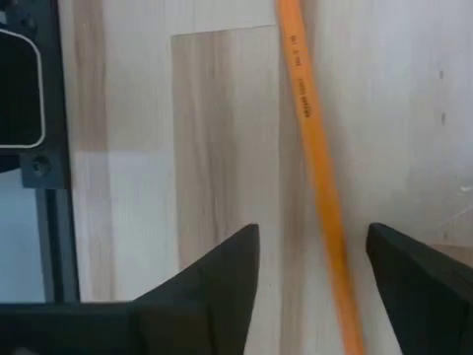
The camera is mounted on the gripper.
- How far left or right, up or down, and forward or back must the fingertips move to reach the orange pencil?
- 0.9 cm left, 6.7 cm up and 1.2 cm forward
